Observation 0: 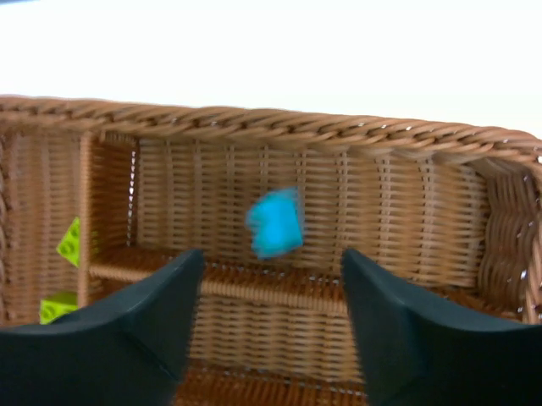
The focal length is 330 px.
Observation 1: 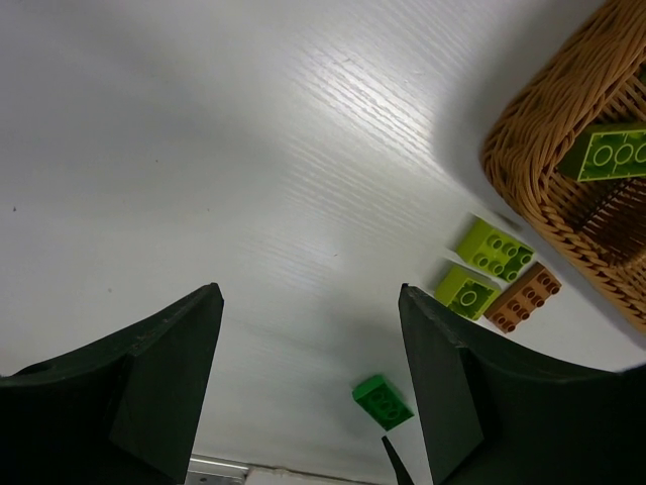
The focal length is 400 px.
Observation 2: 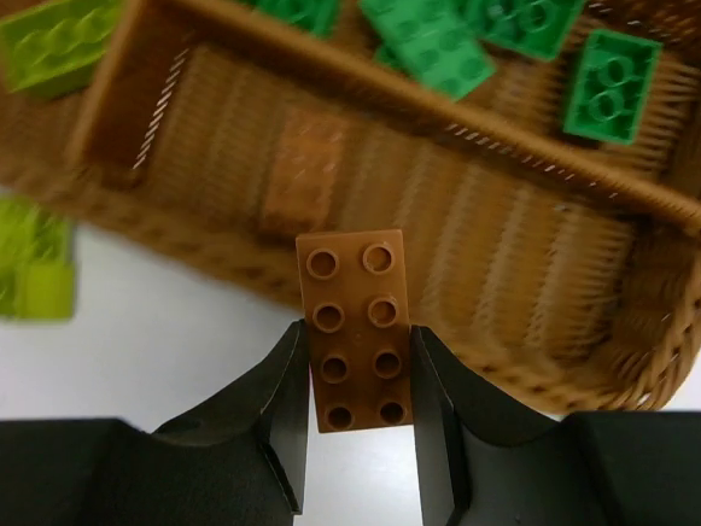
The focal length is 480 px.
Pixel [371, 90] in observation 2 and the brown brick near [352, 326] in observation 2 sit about 11.6 centimetres from each other.
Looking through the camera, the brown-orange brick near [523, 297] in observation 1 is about 32.9 centimetres away.
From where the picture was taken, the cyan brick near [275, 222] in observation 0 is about 21.7 centimetres away.
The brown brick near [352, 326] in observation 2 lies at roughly 13.7 centimetres from the camera.
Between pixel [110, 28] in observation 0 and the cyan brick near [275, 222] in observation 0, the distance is 19.2 centimetres.
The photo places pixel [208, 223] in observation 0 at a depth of 24.7 centimetres.
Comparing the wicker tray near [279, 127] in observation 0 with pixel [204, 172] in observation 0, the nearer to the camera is the wicker tray near [279, 127] in observation 0.
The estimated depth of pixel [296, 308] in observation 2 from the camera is 20.0 centimetres.
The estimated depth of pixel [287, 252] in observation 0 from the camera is 24.1 centimetres.
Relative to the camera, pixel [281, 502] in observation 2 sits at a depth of 8.0 centimetres.
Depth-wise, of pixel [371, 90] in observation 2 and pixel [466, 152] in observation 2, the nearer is pixel [371, 90] in observation 2.
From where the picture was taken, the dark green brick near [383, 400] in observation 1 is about 34.7 centimetres away.
